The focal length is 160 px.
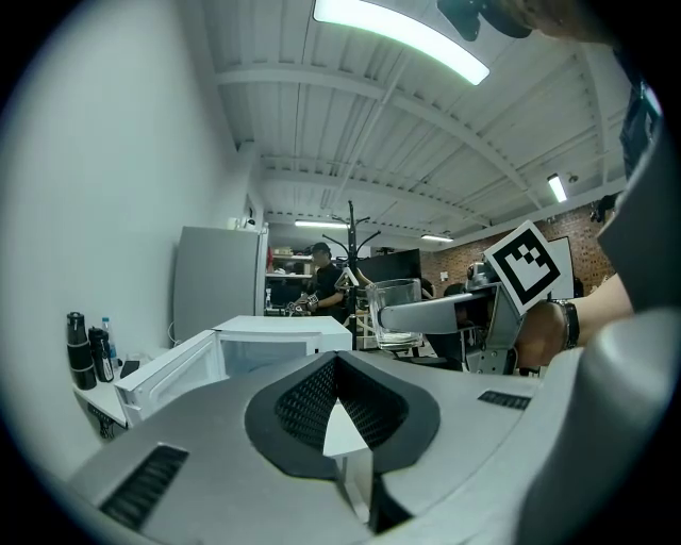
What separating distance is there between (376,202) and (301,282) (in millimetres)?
2283

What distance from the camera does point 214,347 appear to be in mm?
372

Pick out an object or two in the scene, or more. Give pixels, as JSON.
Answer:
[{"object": "strip light", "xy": [398, 37]}]

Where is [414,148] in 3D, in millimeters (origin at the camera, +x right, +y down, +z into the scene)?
(928, -1540, 1603)

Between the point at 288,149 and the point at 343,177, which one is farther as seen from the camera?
the point at 343,177

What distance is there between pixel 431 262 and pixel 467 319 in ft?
18.253

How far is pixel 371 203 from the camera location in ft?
9.903

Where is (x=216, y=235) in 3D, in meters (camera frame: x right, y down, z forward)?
(-0.699, -0.206, 0.771)

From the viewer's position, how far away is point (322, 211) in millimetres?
3329

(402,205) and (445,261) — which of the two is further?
(445,261)

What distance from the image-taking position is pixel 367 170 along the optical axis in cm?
211.3

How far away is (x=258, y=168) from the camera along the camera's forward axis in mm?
1649

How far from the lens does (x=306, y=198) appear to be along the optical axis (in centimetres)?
282.1

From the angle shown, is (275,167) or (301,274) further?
(301,274)

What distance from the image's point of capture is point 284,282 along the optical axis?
3.375 metres

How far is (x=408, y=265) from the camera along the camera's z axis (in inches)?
85.35

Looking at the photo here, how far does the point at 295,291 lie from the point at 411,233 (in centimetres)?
330.5

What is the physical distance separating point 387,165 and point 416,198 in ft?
3.217
